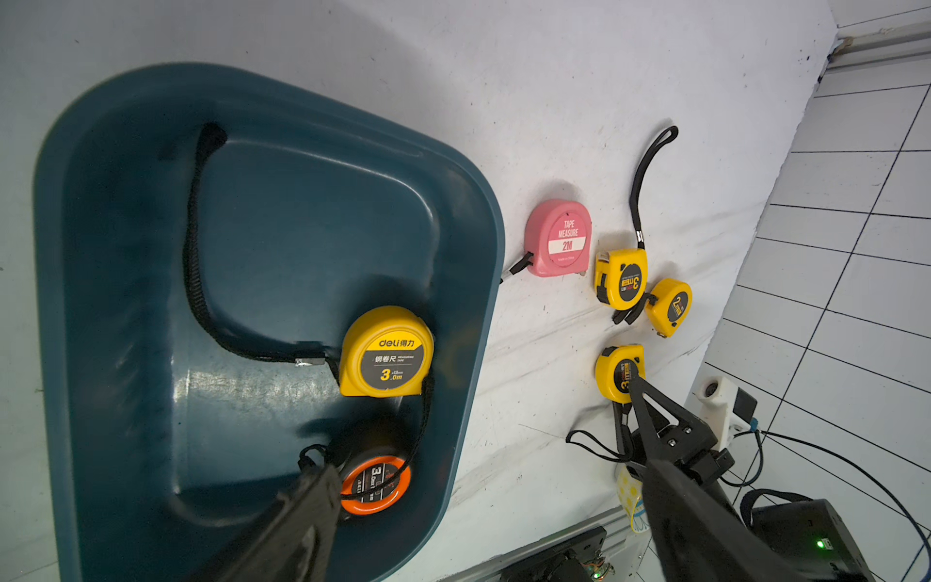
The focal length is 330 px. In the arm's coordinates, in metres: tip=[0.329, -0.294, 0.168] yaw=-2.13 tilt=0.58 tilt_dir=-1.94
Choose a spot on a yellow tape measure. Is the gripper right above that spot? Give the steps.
Yellow tape measure: pixel (386, 360)
Spot straight below the gripper: (354, 304)
Gap right in the image ≈ 0.008 m
Gap up in the image ≈ -0.028 m
Image right, in the arm's axes = (cos(yaw), sin(yaw)) = (cos(-2.13), sin(-2.13)) = (-0.531, -0.848)
Image up, in the arm's axes = (-sin(yaw), cos(yaw)) = (0.848, -0.531)
Move = gap right × image right + gap up × image up = 0.008 × (-0.531, -0.848) + (-0.028) × (0.848, -0.531) = (-0.028, 0.008) m
New position = tip + move = (0.329, -0.294) + (-0.028, 0.008) = (0.301, -0.286) m
Distance to move = √((-0.028)² + 0.008²) = 0.029 m
Lined up (within 0.02 m)? 0.029 ≥ 0.02, so no
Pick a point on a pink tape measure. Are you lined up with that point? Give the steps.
Pink tape measure: pixel (557, 233)
Spot straight below the gripper: (354, 304)
Gap right in the image ≈ 0.154 m
Gap up in the image ≈ 0.028 m
Image right, in the arm's axes = (cos(yaw), sin(yaw)) = (cos(-2.13), sin(-2.13)) = (-0.531, -0.848)
Image up, in the arm's axes = (-sin(yaw), cos(yaw)) = (0.848, -0.531)
Move = gap right × image right + gap up × image up = 0.154 × (-0.531, -0.848) + 0.028 × (0.848, -0.531) = (-0.058, -0.145) m
New position = tip + move = (0.329, -0.294) + (-0.058, -0.145) = (0.271, -0.439) m
Distance to move = √((-0.058)² + (-0.145)²) = 0.156 m
Lined up (within 0.02 m)? 0.156 ≥ 0.02, so no
